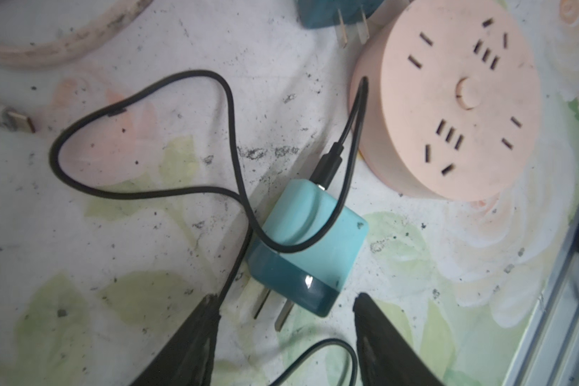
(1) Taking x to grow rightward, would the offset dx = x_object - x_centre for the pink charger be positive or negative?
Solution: Positive
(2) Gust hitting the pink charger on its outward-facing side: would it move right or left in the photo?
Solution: Left
